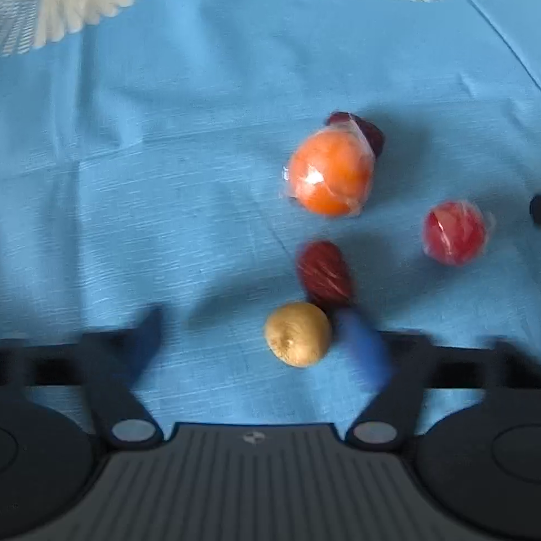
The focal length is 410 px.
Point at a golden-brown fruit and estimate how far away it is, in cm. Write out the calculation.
Pixel: (297, 333)
Endpoints: (275, 309), (322, 357)
Size in pixels = √((322 - 275)² + (357 - 309)²) = 67 px
Physical size ≈ 2.6 cm
Distance from the camera = focal length · physical size / size in pixels = 410 · 2.6 / 67 = 15.9 cm
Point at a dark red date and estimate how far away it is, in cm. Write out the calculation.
Pixel: (324, 274)
Endpoints: (315, 241), (332, 307)
Size in pixels = √((332 - 315)² + (307 - 241)²) = 68 px
Physical size ≈ 2.9 cm
Distance from the camera = focal length · physical size / size in pixels = 410 · 2.9 / 68 = 17.5 cm
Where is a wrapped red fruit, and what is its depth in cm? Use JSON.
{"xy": [455, 233], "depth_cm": 16.8}
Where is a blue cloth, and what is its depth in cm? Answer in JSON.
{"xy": [103, 175], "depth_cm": 20.1}
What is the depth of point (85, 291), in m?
0.174
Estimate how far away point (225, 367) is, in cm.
16.0
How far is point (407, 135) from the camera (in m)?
0.217
